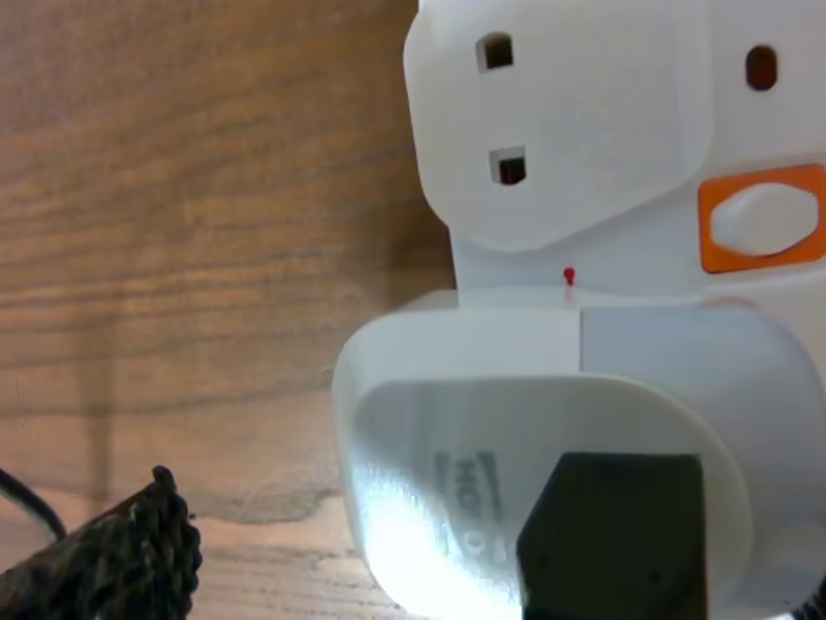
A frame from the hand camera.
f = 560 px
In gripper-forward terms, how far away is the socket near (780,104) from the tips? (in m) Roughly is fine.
The socket near (780,104): 0.02 metres.
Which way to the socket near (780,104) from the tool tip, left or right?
I'd say right.
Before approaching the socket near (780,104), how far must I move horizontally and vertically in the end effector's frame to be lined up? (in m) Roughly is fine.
The in-plane displacement from the gripper axis to the socket near (780,104) amounts to 0.05 metres to the right and 0.06 metres up.
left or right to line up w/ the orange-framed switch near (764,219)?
Pretty sure it's right.
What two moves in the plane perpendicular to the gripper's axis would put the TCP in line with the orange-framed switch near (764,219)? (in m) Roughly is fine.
Move the gripper 0.05 metres to the right and 0.05 metres up.
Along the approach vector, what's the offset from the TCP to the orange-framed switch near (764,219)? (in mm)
I'd say 15 millimetres.
